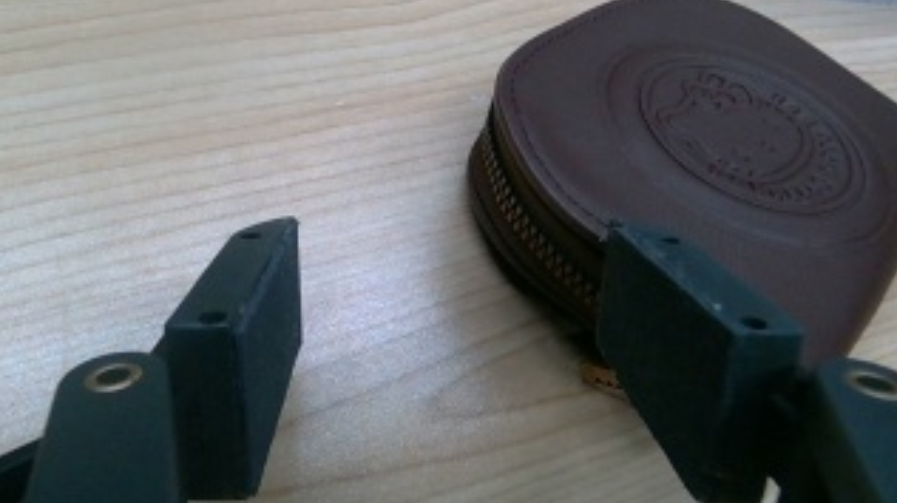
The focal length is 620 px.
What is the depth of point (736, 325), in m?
0.069
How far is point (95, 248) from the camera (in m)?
0.126
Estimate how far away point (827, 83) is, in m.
0.150
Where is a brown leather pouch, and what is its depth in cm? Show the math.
Location: (682, 123)
Opposite edges: (502, 68), (881, 297)
Apparent size = √((881 − 502)² + (297 − 68)²) = 443 px
Real size ≈ 8.5 cm
Depth = focal length × real size / apparent size = 620 × 8.5 / 443 = 11.9 cm
